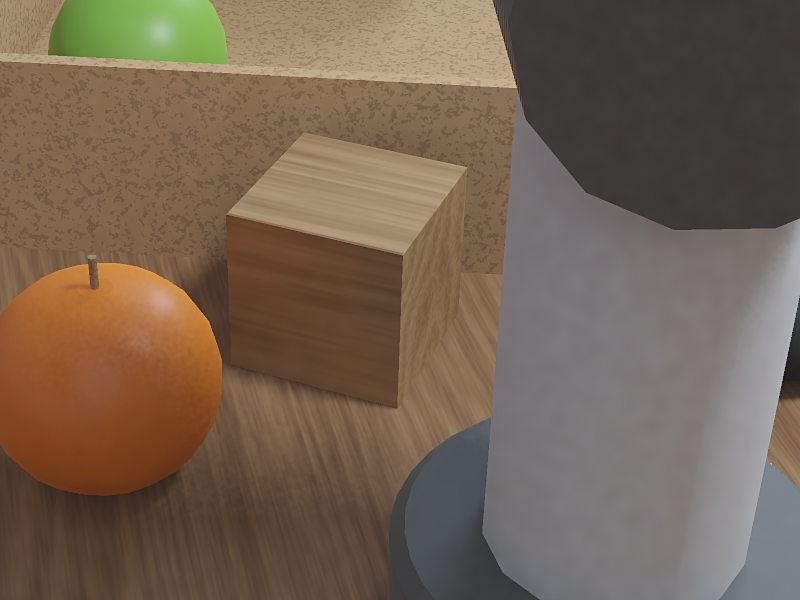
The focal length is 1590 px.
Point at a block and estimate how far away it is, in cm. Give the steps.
Pixel: (345, 267)
Edge pixels: (316, 386), (367, 146)
Size in the image = sqrt((367 - 316)**2 + (386 - 146)**2) = 245 px
Physical size ~ 8.2 cm
Depth = focal length * physical size / size in the image = 1590 * 8.2 / 245 = 53.2 cm
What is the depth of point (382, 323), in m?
0.493
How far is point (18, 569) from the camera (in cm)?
44.4
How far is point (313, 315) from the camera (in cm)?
50.2
